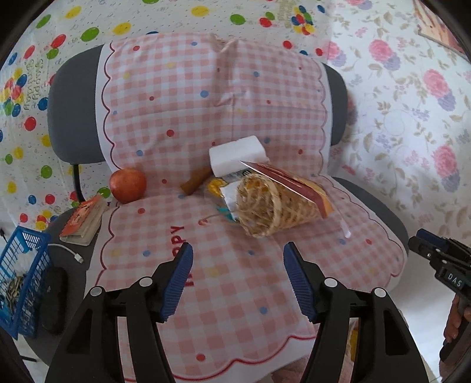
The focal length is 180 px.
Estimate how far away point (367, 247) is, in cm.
27.4
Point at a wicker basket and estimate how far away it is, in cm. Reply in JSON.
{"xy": [287, 210], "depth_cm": 22.6}
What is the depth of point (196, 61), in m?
0.266
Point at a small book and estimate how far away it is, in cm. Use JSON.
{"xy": [82, 234], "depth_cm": 21.2}
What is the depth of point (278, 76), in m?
0.349
